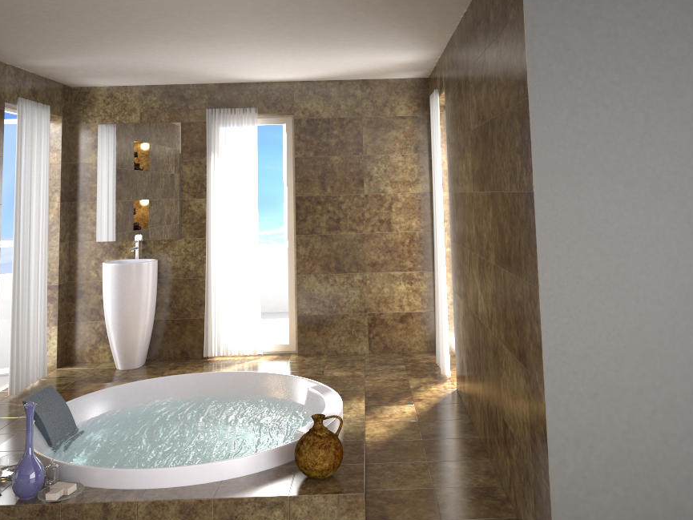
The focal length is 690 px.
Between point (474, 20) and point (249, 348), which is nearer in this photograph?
point (474, 20)

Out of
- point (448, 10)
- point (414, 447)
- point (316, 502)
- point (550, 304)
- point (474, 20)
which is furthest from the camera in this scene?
point (414, 447)

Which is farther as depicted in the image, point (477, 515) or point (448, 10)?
point (448, 10)

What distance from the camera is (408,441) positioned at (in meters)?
4.32

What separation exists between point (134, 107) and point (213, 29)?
2.44 metres

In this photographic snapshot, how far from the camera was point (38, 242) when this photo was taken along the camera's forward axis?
5.81 meters

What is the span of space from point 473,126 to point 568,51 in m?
1.34

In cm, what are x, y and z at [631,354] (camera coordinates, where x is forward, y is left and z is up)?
(262, -104, -34)

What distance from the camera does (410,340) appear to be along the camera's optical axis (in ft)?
21.4

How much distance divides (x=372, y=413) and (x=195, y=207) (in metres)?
2.67

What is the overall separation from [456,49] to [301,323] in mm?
3095

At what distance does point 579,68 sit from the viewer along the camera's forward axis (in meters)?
2.52

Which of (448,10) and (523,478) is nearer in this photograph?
(523,478)

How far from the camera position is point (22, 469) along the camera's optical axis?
3391 mm

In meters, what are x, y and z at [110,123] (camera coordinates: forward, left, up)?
(6.39, 2.20, 1.26)

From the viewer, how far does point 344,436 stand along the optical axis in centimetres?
407

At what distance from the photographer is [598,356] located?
8.62ft

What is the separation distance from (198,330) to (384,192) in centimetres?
208

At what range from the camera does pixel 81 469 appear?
355 cm

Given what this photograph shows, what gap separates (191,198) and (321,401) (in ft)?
8.90

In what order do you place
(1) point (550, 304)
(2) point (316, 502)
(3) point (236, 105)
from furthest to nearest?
(3) point (236, 105) > (2) point (316, 502) > (1) point (550, 304)

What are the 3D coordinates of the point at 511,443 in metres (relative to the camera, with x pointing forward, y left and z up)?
(3.34, -0.75, -0.81)

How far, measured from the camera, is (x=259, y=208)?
2222cm
